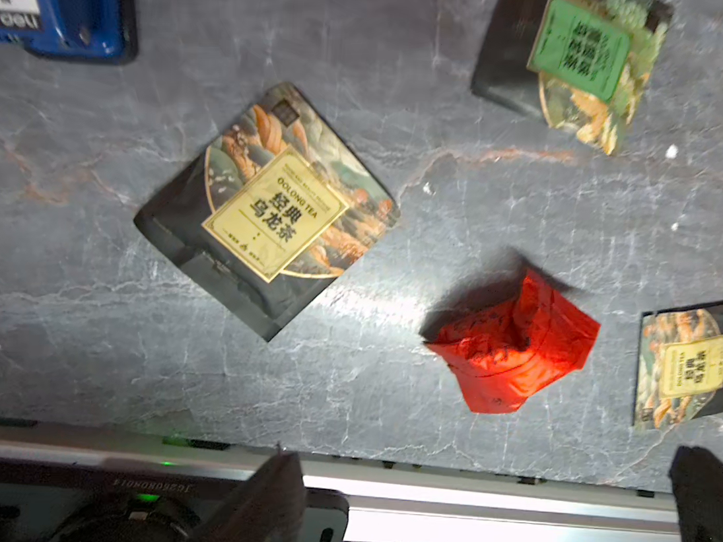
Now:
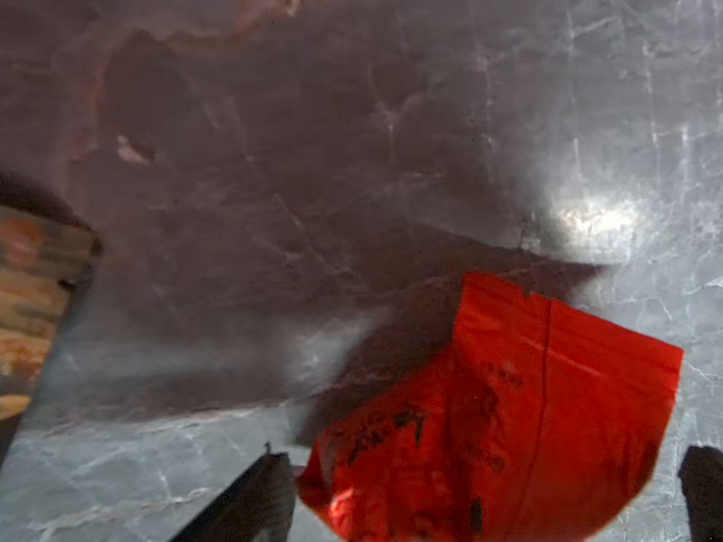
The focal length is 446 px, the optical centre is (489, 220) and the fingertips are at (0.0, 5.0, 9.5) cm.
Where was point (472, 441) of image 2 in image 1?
[524, 324]
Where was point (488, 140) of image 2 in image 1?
[543, 221]
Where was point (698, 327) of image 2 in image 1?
[606, 334]
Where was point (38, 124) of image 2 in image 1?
[405, 171]
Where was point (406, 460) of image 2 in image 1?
[495, 329]
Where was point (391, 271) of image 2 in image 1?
[492, 262]
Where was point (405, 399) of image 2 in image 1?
[493, 311]
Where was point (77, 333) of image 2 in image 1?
[372, 250]
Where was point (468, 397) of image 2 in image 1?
[527, 303]
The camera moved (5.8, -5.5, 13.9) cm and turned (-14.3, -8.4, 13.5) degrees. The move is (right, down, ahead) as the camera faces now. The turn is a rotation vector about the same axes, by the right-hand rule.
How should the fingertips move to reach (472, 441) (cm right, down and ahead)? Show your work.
In image 1: (524, 324)
Lens distortion: small
With the camera's turn undone = (524, 324) rotated by (14.3, 8.4, -13.5) degrees = (600, 194)
Parallax in y = 194 − 441 = -247 px
Pixels from centre = 194 − 220 = -26 px
Depth = (focal length × move down − pixels from centre × move ahead) ÷ parallax = (446 × (-5.5) − (-26) × 13.9) ÷ (-247) = (-2453 − (-361.4)) ÷ (-247) = -2091.6 ÷ (-247) = 8.5 cm
Right of the camera ≈ -0.3 cm
Down from the camera ≈ 3.9 cm
Offset = (right, down, depth) − fingertips = (-0.3, 3.9, 8.5) − (0.0, 5.0, 9.5) = (-0.3, -1.1, -1.0) cm
Would the fingertips close on that exact spot? maybe
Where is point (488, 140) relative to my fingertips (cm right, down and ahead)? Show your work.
In image 1: (543, 221)
Lens distortion: small
With the camera's turn undone = (543, 221) rotated by (14.3, 8.4, -13.5) degrees = (599, 85)
Parallax in x = 599 − 488 = 111 px
Pixels from centre = 599 − 489 = 110 px
Depth = (focal length × move right − pixels from centre × move ahead) ÷ parallax = (446 × 5.8 − 110 × 13.9) ÷ 111 = (2586.8 − 1529) ÷ 111 = 1057.8 ÷ 111 = 9.5 cm
Right of the camera = (x − centre x) × depth ÷ focal length = (488 − 489) × 9.5 ÷ 446 = 0.0 cm
Down from the camera = (y − centre y) × depth ÷ focal length = (140 − 220) × 9.5 ÷ 446 = -1.7 cm
Offset = (right, down, depth) − fingertips = (0.0, -1.7, 9.5) − (0.0, 5.0, 9.5) = (0.0, -6.7, 0.0) cm
Would the fingertips close on that exact spot? no
